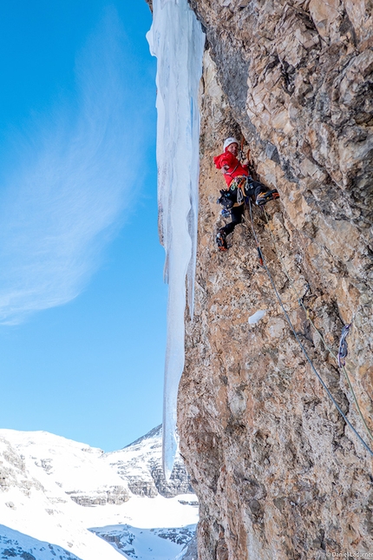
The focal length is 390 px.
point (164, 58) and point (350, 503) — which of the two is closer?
point (350, 503)

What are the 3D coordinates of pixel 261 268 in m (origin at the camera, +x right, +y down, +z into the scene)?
(1.10, -0.17, 5.69)

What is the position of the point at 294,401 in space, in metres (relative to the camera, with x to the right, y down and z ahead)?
(1.41, 1.58, 5.04)

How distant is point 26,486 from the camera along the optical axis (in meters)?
46.4

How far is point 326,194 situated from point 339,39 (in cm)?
140

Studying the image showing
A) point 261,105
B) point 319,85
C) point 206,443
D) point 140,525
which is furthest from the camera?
point 140,525

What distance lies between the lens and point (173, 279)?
6172 mm

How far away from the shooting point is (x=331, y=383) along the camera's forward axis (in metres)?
4.49

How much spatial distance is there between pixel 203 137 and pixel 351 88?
4.01 meters

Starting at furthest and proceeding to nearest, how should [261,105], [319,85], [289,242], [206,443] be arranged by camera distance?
1. [206,443]
2. [289,242]
3. [261,105]
4. [319,85]

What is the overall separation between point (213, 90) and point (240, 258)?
313 centimetres

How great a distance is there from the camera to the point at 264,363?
17.9ft

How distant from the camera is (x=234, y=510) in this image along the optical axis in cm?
580

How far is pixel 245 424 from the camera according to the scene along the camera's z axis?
5750 mm

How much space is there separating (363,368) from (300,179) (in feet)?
6.78

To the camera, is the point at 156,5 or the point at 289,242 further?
the point at 156,5

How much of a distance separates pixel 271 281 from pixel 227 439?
263 cm

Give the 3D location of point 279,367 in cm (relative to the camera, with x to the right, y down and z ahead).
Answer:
(127, 119, 527)

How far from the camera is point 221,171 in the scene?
600 cm

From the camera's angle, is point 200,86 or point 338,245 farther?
point 200,86

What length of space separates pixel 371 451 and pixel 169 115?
231 inches

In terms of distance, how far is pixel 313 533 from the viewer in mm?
4660

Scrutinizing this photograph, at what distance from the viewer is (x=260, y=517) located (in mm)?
5355
